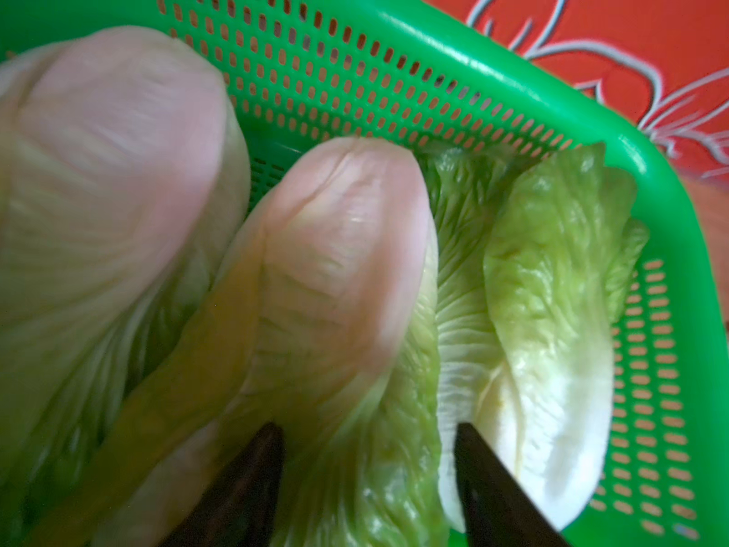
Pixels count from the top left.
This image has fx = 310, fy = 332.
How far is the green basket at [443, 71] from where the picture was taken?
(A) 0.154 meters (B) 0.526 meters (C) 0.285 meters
(A)
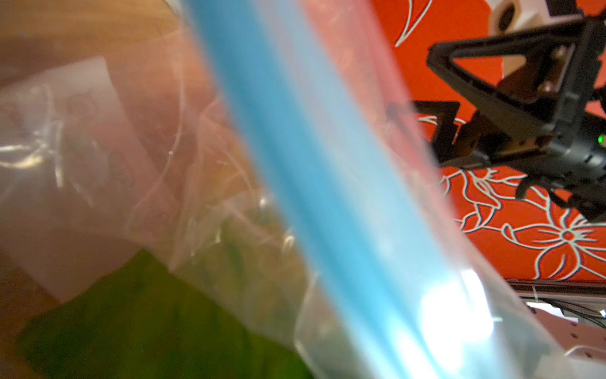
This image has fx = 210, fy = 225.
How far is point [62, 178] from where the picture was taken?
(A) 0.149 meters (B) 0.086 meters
(B)
